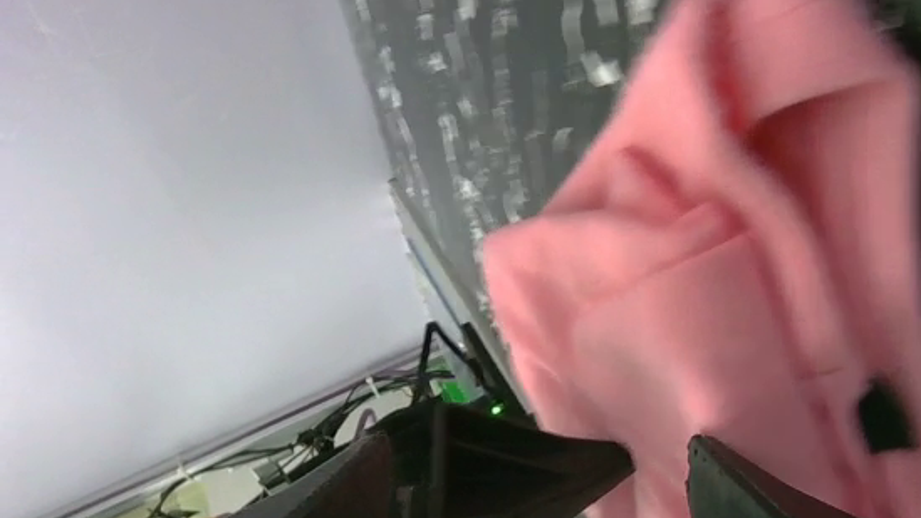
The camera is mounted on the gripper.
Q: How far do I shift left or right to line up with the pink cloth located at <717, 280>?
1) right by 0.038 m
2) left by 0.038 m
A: 1)
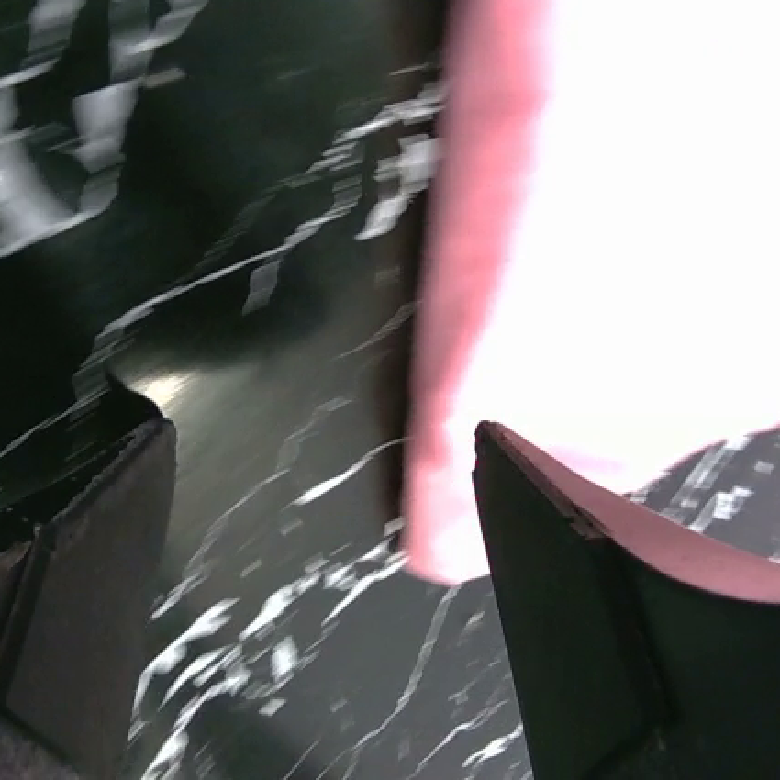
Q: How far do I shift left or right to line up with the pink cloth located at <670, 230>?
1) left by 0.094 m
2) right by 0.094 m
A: 2)
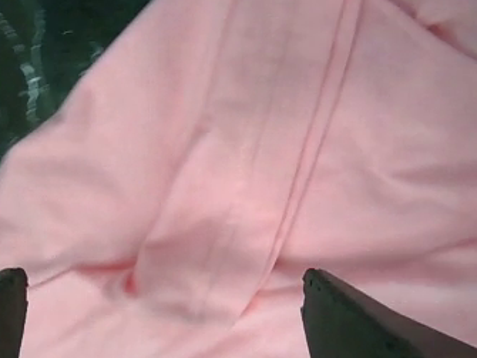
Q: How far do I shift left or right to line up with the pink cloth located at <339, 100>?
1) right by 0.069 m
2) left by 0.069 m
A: 1)
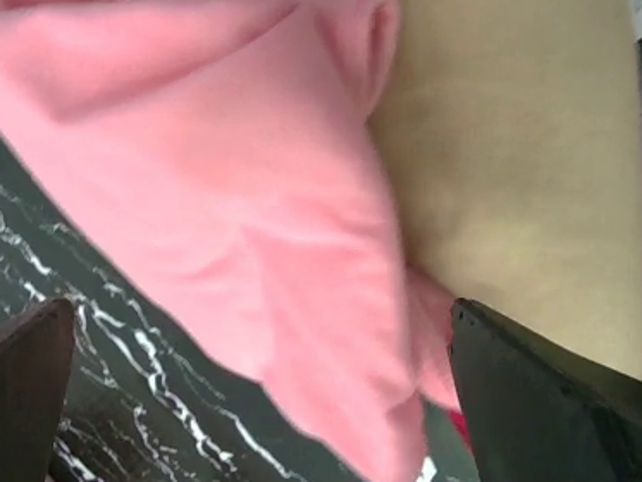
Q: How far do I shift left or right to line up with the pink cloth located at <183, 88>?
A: left by 0.020 m
